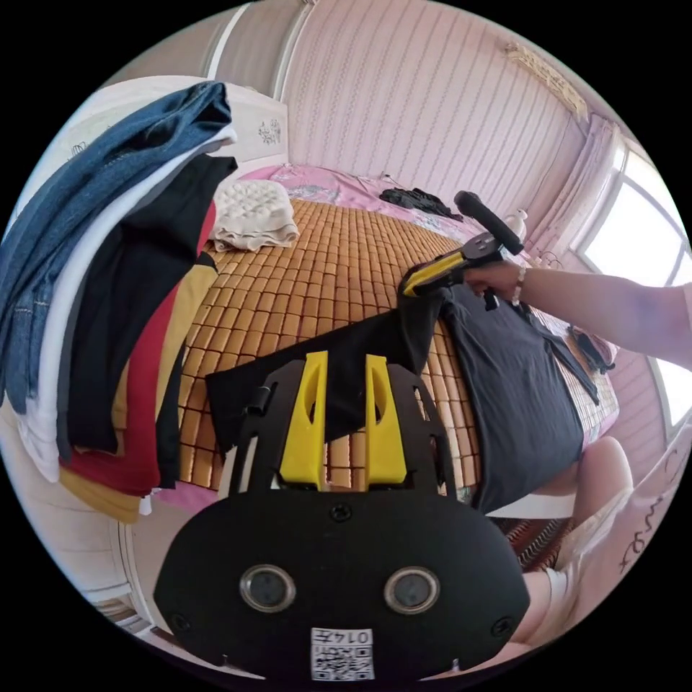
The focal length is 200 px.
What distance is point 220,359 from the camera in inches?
10.33

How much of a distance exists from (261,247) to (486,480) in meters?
0.656

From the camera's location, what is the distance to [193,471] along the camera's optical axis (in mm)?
177

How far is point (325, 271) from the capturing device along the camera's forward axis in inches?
16.63

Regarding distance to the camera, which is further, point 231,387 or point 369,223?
point 369,223

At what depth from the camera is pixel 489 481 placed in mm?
235

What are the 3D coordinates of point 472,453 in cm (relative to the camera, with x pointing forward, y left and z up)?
(25.8, -19.3, -15.6)

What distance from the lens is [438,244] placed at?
2.335ft

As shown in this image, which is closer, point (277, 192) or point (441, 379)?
point (441, 379)

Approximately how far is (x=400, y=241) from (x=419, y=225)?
0.312 meters

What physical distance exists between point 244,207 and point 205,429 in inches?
22.13

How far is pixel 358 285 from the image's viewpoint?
414mm

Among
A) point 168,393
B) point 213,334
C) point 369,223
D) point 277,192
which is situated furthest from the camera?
point 369,223

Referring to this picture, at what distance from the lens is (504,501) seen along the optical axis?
224 mm

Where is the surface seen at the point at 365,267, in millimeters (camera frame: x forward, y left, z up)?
(465, -42, 207)

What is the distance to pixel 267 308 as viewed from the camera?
32.9 cm

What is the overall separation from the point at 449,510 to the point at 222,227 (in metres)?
0.570

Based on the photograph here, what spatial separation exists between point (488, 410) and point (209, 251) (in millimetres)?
684

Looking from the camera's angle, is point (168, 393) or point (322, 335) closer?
point (168, 393)

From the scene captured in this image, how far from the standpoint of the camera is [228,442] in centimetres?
20.3

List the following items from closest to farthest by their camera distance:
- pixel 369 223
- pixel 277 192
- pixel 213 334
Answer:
pixel 213 334 < pixel 277 192 < pixel 369 223

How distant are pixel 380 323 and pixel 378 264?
8.45 inches

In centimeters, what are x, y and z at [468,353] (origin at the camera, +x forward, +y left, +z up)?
(35.2, -23.2, -0.2)
